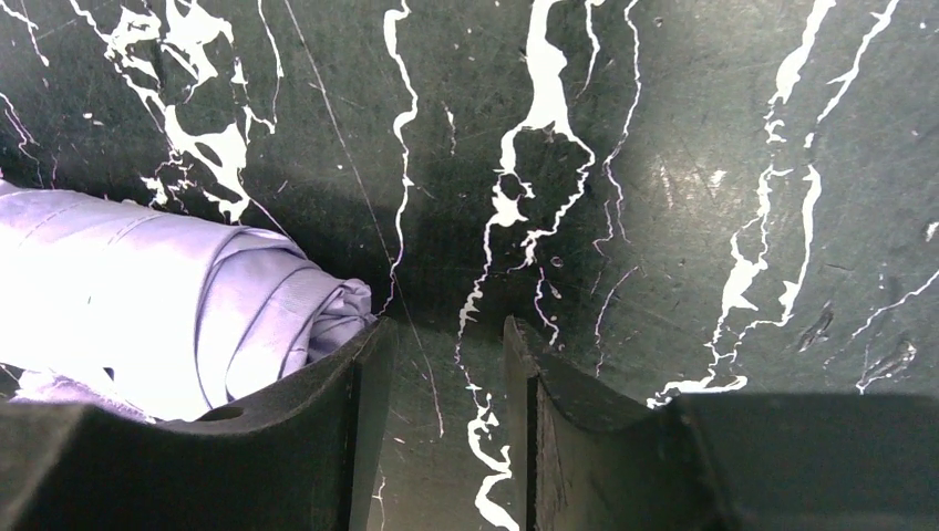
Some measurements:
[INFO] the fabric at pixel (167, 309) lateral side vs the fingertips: left
